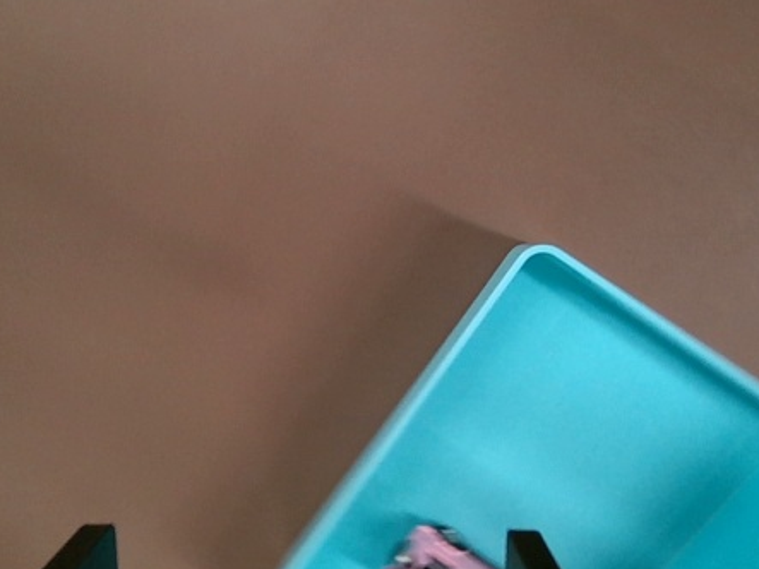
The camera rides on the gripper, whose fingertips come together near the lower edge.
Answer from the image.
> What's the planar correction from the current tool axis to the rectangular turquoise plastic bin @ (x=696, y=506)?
24.0 cm right; 11.0 cm down
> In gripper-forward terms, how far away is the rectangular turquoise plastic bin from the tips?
approximately 26.8 cm
